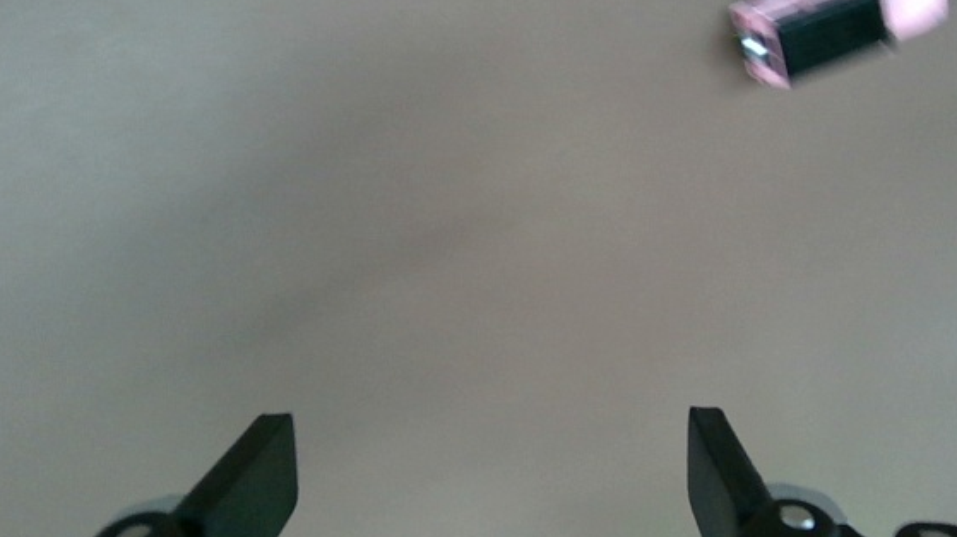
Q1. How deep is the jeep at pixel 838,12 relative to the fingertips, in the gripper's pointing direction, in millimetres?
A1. That'd be 245 millimetres.

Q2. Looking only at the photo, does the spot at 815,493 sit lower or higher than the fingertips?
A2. In the photo, the spot at 815,493 appears lower than the fingertips.

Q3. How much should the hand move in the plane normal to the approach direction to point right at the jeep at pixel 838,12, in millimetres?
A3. The gripper should go 190 millimetres to the right and 137 millimetres up.

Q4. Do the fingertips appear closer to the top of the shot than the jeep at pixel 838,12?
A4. No.

